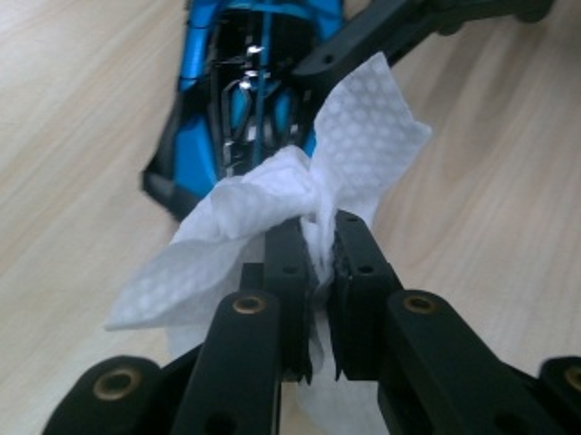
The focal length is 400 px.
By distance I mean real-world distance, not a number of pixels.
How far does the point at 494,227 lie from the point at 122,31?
18.5 cm

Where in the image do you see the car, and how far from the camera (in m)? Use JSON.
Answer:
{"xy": [238, 82], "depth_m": 0.136}

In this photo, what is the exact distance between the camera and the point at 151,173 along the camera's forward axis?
118 mm

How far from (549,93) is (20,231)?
0.793 ft

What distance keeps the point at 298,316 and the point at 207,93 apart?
0.093 m

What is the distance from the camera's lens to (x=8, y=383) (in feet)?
0.396

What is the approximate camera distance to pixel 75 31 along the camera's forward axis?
17.4 cm

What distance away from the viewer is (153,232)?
14.5 centimetres

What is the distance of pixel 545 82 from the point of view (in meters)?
0.200

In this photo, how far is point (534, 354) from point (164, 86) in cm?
18.2

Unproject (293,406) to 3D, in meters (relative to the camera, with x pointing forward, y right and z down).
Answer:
(0.126, 0.001, 0.061)

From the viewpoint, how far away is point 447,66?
19.5 cm

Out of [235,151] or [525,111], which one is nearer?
[235,151]

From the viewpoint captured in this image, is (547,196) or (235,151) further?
(547,196)

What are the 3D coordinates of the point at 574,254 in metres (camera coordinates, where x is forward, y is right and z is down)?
(0.165, 0.116, 0.015)

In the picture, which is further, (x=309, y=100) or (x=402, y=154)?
(x=309, y=100)

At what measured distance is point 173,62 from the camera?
17.5cm

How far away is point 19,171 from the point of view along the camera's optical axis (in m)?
0.147

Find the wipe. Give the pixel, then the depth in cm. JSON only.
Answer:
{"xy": [289, 198], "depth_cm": 9.4}
